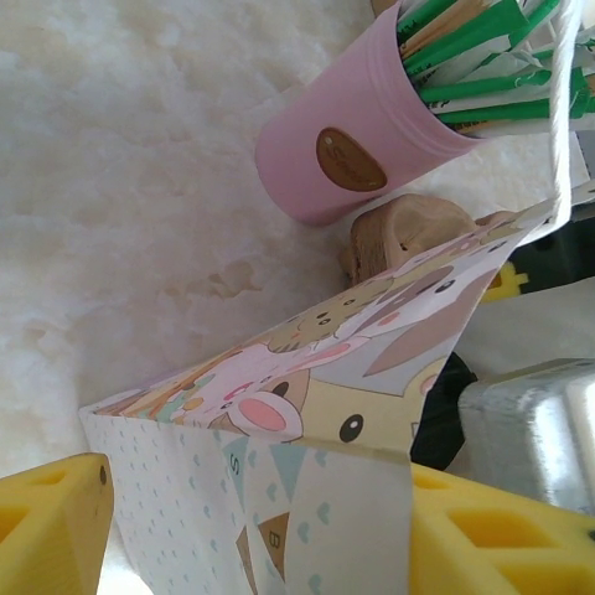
tcp to the gift bag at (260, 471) along the approach axis, how far around 7 millimeters
What horizontal-and-vertical displacement aligns the gripper with the pink cup? right: 77 millimeters / up: 31 millimeters
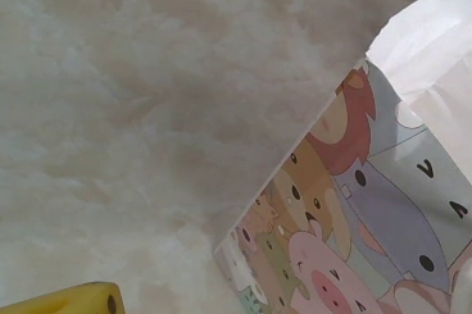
tcp to the cartoon-printed bag at (344, 256) along the approach axis, how far around 96 millimeters
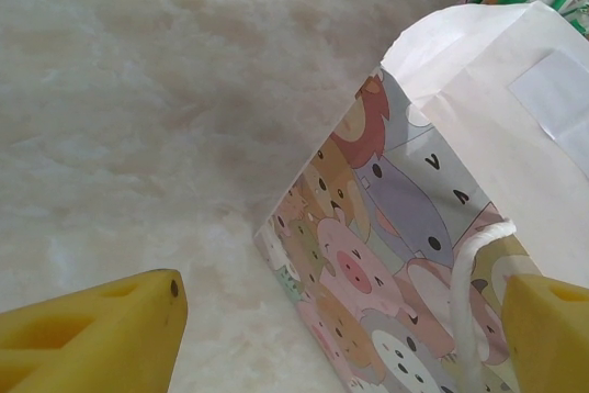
tcp to the gift bag at (360, 251) along the approach axis, how far around 100 millimeters
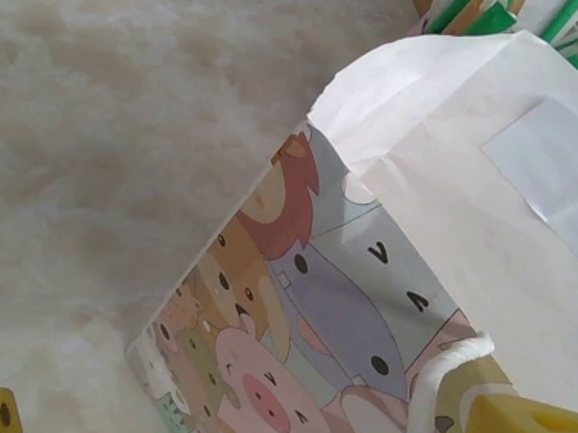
tcp to the cartoon-printed bag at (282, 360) along the approach axis, how far around 98 millimeters
